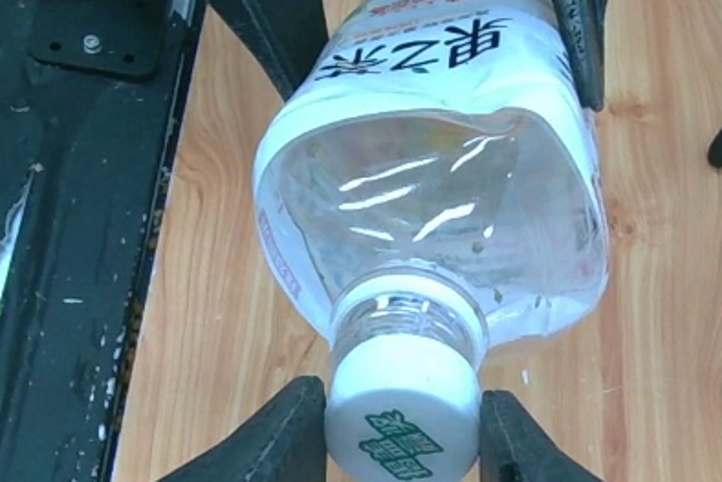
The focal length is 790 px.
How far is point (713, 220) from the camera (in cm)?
51.8
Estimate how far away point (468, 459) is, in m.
0.144
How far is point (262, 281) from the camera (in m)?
0.433
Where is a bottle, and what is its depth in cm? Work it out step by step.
Pixel: (427, 198)
Edge pixels: (275, 274), (596, 170)
Size in pixels = √((596 - 275)² + (274 - 170)²) = 337 px
True size ≈ 8.1 cm
Distance from the camera = focal length × true size / size in pixels = 790 × 8.1 / 337 = 19.0 cm
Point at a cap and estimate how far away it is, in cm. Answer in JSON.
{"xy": [400, 418], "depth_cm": 13.9}
